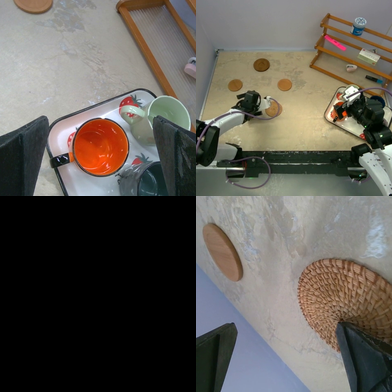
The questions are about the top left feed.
What distance lies between the dark grey cup at pixel (148, 179) and the tips of the gripper? -> About 0.263 m
Exercise: find the lateral displacement from the fingertips to the strawberry tray at pixel (60, 122). -> Left: 0.078 m
How far forward, along the gripper's axis, is the strawberry tray at pixel (60, 122) from the tips of the jaws? -> About 0.098 m
Advance the TCP 0.1 m along its approach direction: would it remain short of the orange cup at pixel (101, 145)? -> No
